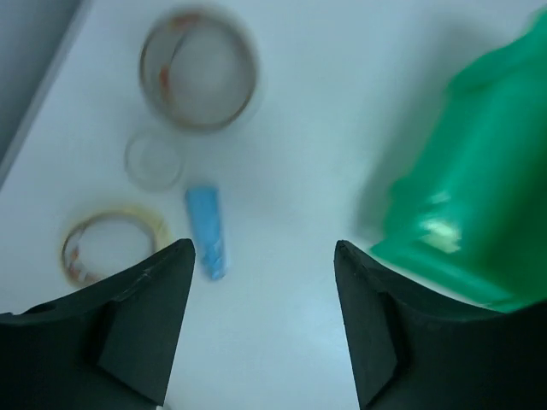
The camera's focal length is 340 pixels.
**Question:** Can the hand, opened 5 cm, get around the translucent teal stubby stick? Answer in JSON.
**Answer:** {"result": true}

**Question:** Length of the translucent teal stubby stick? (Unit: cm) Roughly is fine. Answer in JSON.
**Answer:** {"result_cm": 8}

